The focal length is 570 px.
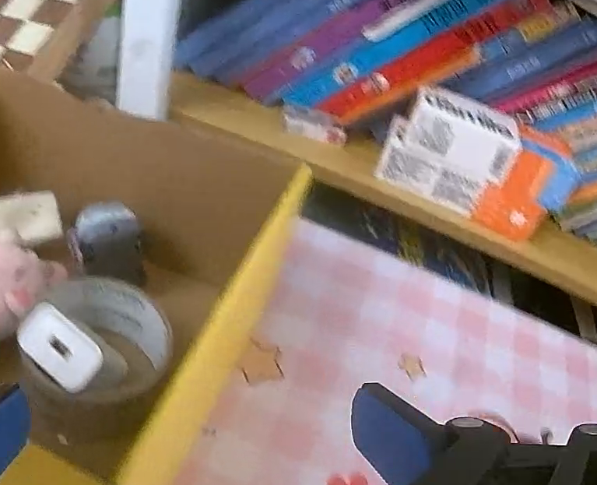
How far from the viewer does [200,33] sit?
52.5 centimetres

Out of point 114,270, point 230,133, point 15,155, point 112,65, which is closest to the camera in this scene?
point 114,270

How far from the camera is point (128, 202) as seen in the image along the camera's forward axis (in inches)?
14.95

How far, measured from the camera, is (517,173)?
1.481ft

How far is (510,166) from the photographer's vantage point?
450mm

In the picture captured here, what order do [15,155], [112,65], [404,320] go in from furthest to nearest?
[112,65] → [404,320] → [15,155]

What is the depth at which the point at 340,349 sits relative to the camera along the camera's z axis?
0.396 meters

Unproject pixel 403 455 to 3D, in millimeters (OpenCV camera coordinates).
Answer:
(22, 42, 109)

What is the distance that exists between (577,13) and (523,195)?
0.161 meters

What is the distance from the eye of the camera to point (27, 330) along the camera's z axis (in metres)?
0.268

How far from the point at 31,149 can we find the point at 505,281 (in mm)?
503

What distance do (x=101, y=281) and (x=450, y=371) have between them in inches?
9.90

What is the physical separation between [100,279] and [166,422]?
0.144 m

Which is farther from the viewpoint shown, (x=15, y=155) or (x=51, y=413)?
(x=15, y=155)

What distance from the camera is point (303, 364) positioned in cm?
37.7

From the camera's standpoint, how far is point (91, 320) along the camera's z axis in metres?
0.322

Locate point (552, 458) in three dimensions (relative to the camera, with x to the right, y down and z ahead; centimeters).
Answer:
(4.2, 3.4, 8.3)

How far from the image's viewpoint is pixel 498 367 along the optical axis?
16.67 inches

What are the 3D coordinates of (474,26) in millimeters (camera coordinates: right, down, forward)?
(154, -179, 453)

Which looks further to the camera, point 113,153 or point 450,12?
point 450,12

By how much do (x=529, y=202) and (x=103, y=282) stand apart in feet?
1.123

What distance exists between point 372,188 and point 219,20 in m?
0.210

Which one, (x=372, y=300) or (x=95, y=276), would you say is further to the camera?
(x=372, y=300)
